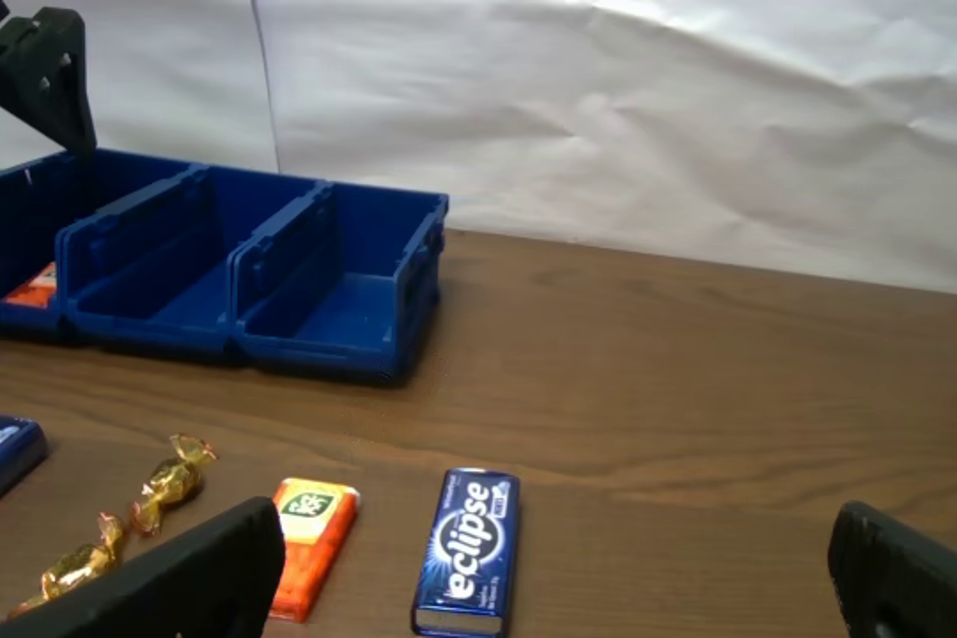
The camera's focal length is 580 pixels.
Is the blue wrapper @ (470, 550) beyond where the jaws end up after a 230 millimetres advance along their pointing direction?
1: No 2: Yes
1
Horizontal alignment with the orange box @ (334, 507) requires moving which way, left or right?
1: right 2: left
2
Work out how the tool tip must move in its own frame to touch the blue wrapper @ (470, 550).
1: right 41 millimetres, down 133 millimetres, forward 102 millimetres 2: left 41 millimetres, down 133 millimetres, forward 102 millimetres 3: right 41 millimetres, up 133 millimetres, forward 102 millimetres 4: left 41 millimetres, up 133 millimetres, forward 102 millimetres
2
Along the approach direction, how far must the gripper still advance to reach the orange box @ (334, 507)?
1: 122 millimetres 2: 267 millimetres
1
